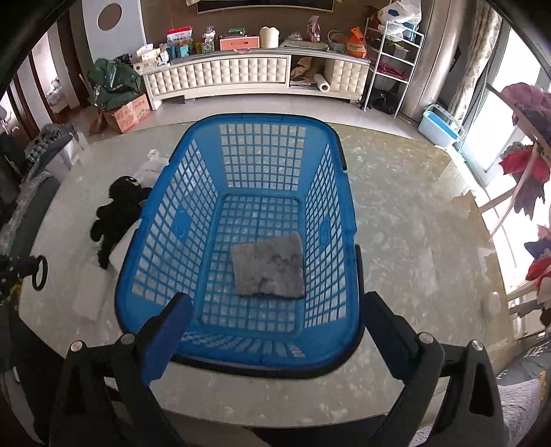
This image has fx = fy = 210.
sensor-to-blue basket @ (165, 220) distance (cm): 18
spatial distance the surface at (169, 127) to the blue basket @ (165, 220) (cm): 42
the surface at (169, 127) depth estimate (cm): 45
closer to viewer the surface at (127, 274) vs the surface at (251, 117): surface at (127, 274)
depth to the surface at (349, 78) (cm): 120
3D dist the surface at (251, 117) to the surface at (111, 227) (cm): 27
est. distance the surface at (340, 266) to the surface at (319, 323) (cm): 6
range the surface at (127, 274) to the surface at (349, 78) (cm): 174
